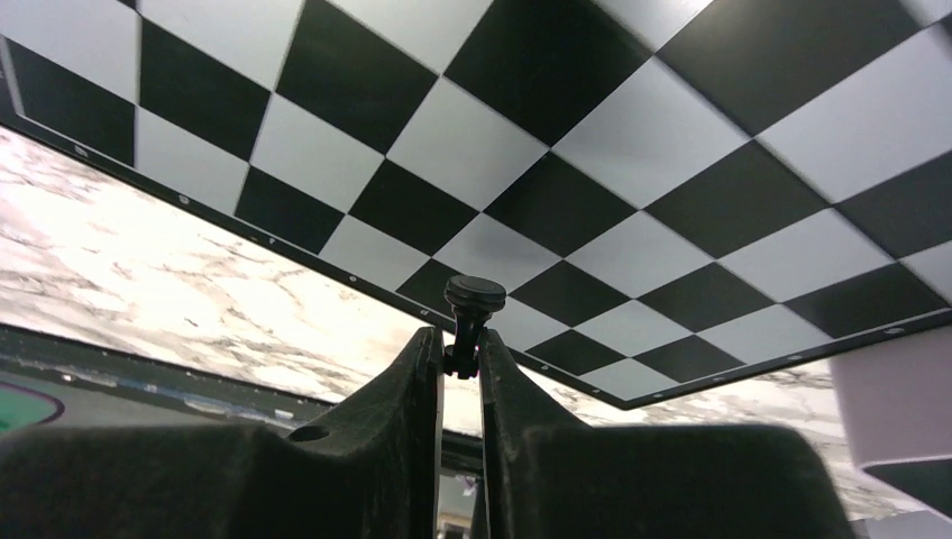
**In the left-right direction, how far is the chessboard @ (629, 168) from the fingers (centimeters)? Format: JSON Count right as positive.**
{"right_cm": 4.3}

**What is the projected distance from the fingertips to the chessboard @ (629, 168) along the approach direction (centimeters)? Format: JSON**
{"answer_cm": 1.6}

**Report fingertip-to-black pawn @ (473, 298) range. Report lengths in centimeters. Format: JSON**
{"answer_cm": 2.0}

